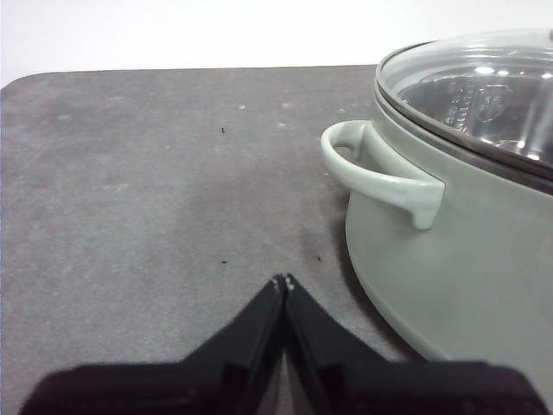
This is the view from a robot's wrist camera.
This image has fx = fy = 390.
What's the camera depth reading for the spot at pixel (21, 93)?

~0.605 metres

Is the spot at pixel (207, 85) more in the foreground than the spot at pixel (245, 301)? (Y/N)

N

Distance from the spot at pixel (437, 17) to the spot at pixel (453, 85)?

~0.558 metres

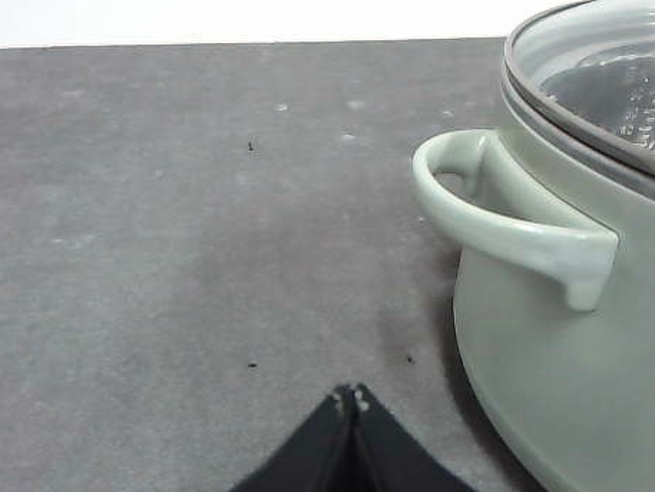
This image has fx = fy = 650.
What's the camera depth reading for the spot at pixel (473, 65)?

~0.682 metres

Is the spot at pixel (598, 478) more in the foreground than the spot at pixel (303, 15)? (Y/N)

Y

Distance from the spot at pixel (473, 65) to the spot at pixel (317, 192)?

~0.322 metres

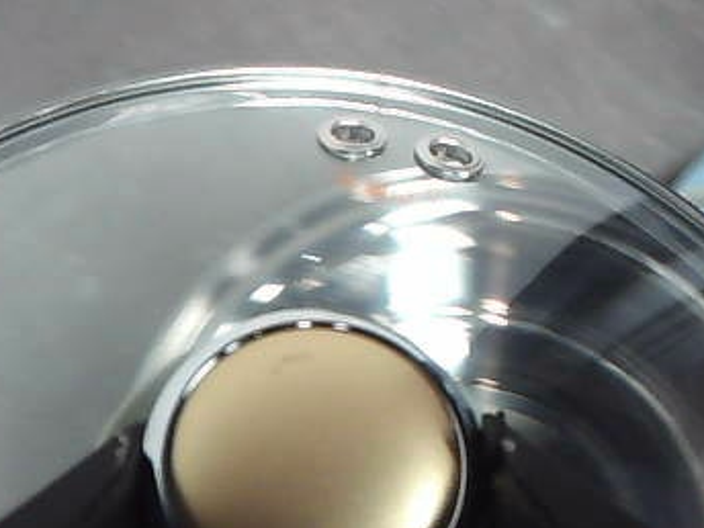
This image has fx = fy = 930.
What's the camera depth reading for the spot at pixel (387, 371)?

~0.118 metres

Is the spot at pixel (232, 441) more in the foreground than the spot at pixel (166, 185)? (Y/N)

Y

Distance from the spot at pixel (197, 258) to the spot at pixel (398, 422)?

~0.070 metres

